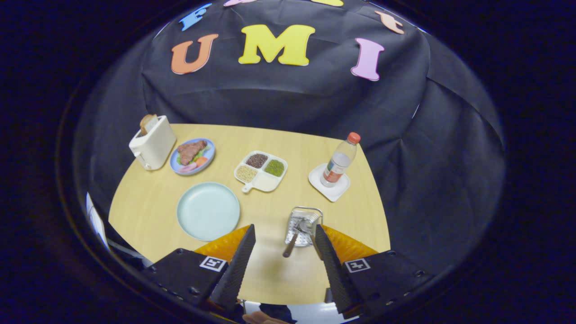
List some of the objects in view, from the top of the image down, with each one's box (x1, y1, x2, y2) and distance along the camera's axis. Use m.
- plastic bottle: [320, 132, 360, 187], 0.371 m
- blue plate: [170, 138, 215, 175], 0.503 m
- cooked steak: [177, 140, 207, 166], 0.466 m
- white divided dish: [234, 150, 288, 193], 0.459 m
- white divided dish: [308, 163, 350, 202], 0.458 m
- light blue plate: [176, 182, 240, 241], 0.358 m
- metal grater: [285, 207, 323, 247], 0.349 m

